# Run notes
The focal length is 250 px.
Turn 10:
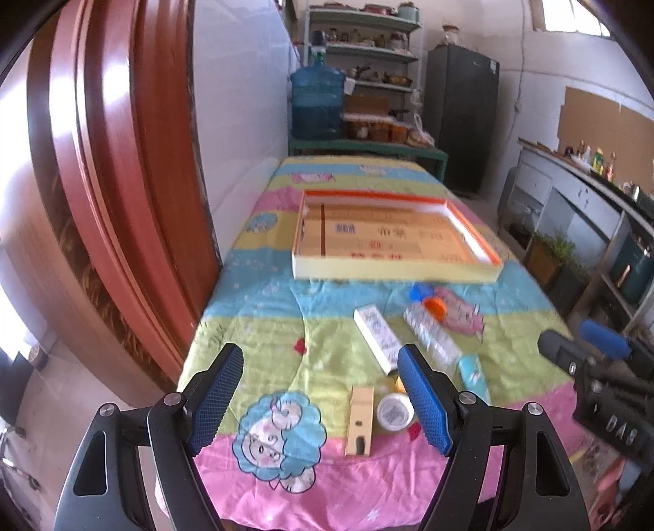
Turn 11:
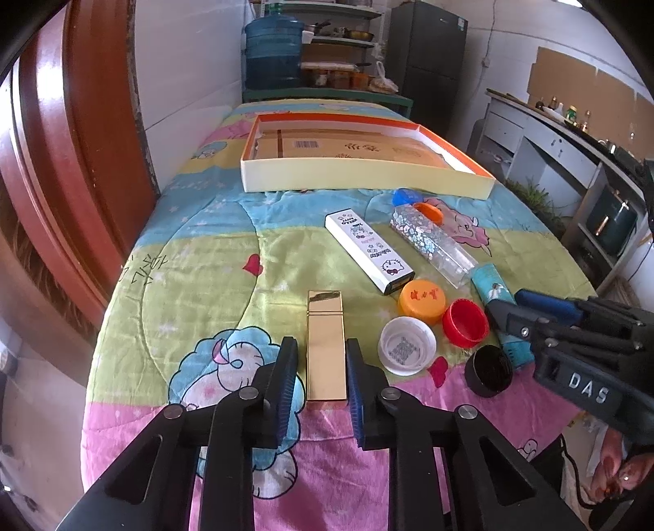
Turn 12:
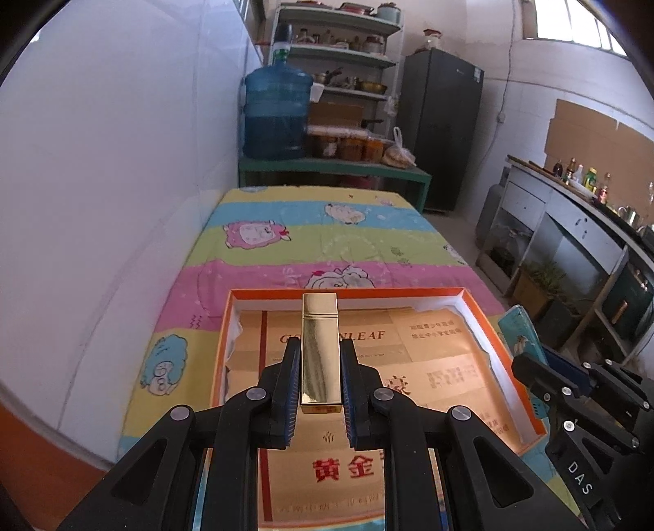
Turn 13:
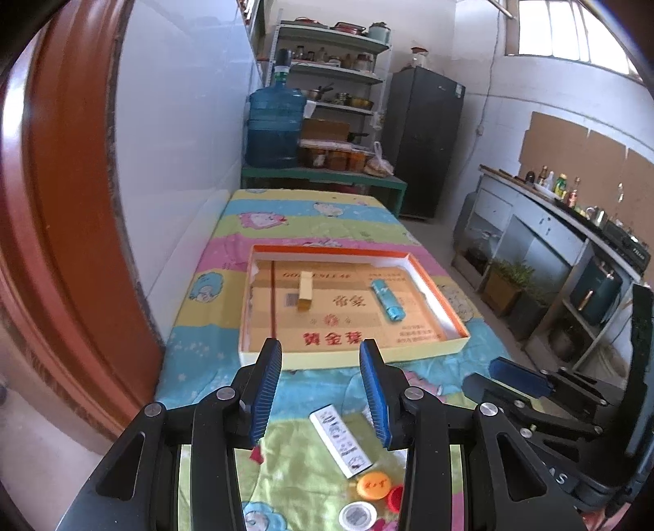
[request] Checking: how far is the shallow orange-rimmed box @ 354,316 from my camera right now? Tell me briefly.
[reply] The camera is 35.5cm from the shallow orange-rimmed box @ 354,316.
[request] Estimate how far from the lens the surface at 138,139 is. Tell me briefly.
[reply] I'd say 16.1cm.
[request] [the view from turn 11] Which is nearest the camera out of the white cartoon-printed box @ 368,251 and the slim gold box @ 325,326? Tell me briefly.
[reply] The closer one is the slim gold box.
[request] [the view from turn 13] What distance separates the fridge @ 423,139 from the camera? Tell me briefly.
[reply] Maybe 184.1cm.
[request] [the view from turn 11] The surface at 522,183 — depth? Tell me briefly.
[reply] Maybe 107.6cm.
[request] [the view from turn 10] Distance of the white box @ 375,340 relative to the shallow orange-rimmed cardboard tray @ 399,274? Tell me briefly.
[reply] Just about 10.6cm.
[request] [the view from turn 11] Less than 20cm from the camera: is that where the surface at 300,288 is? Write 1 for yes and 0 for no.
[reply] 1
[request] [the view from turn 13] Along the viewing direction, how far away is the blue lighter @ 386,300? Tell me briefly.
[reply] Somewhere near 37.7cm.
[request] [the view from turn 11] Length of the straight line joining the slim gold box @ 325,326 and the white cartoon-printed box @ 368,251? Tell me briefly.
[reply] About 7.0cm.
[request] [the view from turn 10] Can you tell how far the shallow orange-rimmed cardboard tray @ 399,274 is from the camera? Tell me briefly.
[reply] Its depth is about 30.7cm.
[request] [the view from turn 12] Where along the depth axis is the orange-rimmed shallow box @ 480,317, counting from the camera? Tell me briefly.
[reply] 27.4cm.
